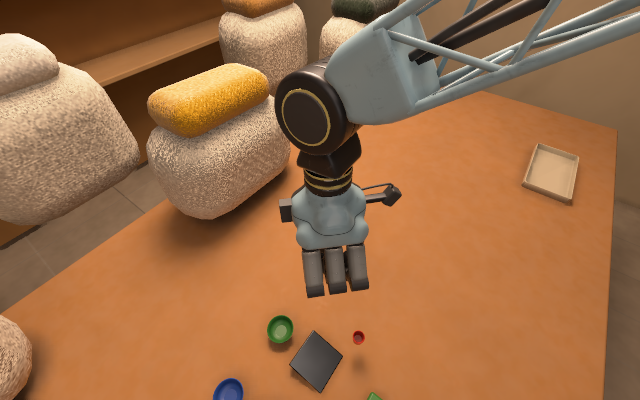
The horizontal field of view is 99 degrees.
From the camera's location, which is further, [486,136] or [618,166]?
[618,166]

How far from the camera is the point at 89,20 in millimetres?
1636

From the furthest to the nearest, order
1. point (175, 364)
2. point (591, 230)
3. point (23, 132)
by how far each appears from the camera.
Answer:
point (591, 230) → point (23, 132) → point (175, 364)

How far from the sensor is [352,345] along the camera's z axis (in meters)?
0.725

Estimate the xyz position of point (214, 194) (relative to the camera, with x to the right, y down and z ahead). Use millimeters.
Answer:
(-318, -17, 825)

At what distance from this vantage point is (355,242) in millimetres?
346

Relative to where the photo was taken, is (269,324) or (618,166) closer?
(269,324)

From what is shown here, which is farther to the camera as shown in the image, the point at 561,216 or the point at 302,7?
the point at 302,7

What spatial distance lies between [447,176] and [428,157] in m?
0.128

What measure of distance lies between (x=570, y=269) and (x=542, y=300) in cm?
17.0

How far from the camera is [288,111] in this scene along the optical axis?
0.836 feet

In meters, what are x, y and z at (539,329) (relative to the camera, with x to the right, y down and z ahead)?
(0.600, 0.354, 0.750)

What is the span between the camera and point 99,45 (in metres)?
1.726

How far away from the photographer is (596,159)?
1200 millimetres

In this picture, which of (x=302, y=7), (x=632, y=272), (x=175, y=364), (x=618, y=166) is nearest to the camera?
(x=175, y=364)

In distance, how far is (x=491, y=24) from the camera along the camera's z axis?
169 millimetres

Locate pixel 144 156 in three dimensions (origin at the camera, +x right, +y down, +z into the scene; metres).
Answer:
(-1.464, -0.363, 2.287)

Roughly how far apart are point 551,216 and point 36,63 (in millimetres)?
1685

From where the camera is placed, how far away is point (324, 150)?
262 millimetres

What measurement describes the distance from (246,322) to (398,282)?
0.459 meters

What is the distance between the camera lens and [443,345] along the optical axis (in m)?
0.724

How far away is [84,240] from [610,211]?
9.248 ft

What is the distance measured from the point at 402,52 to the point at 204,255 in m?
0.875
